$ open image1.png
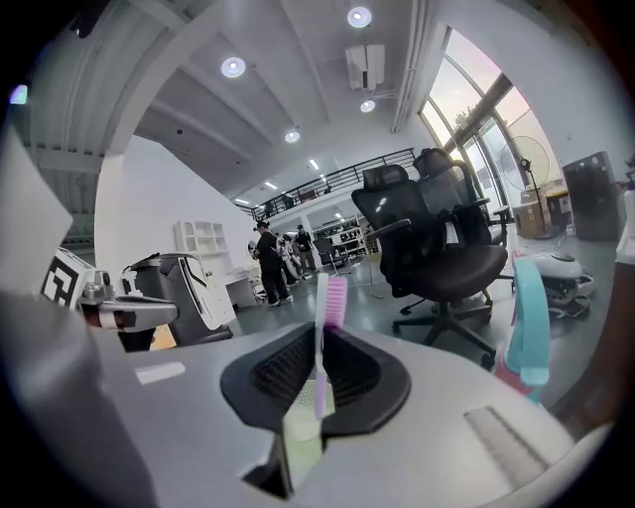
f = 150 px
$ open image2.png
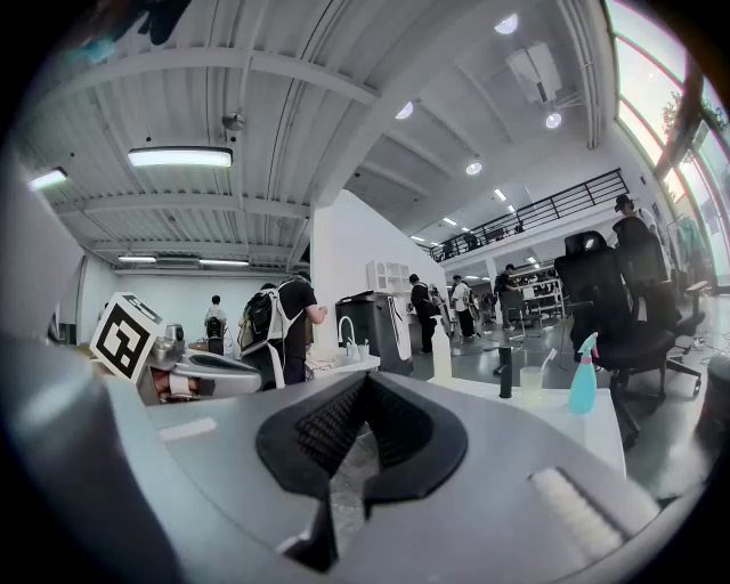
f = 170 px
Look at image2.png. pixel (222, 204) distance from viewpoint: 173cm
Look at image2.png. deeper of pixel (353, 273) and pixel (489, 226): pixel (489, 226)
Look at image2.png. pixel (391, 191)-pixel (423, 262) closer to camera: pixel (423, 262)
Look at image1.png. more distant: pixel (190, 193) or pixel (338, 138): pixel (338, 138)
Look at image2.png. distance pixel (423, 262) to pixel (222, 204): 435cm
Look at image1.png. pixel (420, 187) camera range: 93cm
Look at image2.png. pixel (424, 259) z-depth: 453cm
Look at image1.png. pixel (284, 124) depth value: 470cm
